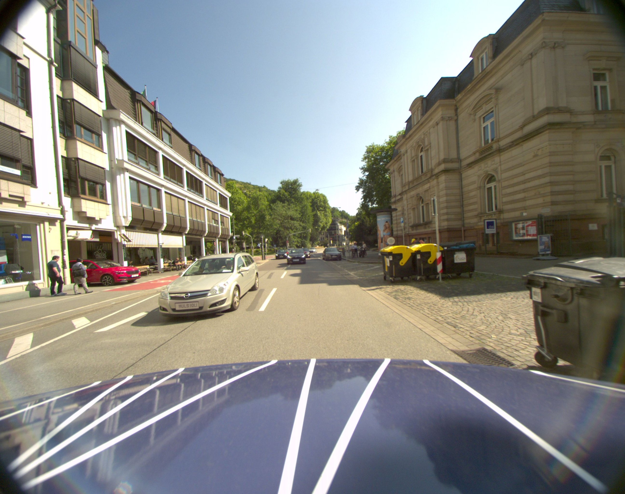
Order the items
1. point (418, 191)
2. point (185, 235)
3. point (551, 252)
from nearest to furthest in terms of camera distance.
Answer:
point (551, 252)
point (418, 191)
point (185, 235)

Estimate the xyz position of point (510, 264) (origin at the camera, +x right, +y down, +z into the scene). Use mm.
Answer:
(9440, 741, 10535)

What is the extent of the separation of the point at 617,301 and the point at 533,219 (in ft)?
45.8

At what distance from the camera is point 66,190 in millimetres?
12112

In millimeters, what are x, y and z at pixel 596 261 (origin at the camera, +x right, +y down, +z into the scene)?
(12259, 522, 9511)

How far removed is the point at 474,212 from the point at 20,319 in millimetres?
23340

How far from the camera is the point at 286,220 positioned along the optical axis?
219 feet

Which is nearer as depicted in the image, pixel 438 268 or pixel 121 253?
pixel 438 268

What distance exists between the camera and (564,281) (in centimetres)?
251

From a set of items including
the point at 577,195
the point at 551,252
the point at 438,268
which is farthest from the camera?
the point at 577,195

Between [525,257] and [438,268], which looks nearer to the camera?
[438,268]

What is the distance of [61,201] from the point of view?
11.1 metres

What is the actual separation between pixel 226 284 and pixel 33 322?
5.99 metres

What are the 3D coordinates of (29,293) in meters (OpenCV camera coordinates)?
(-12.41, 1.90, 9.57)

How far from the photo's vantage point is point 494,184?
48.4 feet

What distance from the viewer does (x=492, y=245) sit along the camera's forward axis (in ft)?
48.5

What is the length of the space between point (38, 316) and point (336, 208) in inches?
2364

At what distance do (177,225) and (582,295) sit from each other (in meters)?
24.8

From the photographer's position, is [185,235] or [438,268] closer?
[438,268]

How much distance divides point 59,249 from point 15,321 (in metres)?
6.16

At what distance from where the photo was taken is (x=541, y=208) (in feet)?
37.8

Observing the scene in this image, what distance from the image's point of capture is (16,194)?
9197 mm

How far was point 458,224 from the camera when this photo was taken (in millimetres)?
17331
